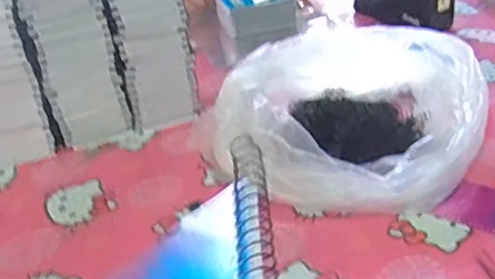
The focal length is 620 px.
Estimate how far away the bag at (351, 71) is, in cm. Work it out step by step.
Opposite edges: (200, 122), (487, 122)
Actual span ≈ 36.9 cm
Apparent span = 487 - 200 = 287 px
Depth = focal length × actual span / apparent span = 620 × 36.9 / 287 = 79.7 cm
